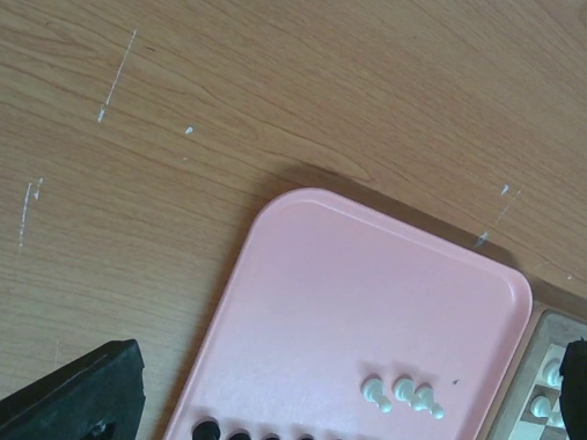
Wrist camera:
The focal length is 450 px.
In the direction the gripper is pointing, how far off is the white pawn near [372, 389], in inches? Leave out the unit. 5.8
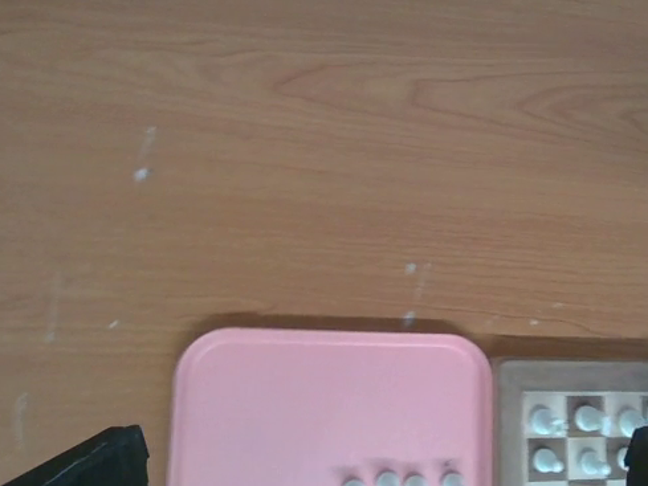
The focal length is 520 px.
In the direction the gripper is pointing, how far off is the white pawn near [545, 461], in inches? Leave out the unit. 8.0
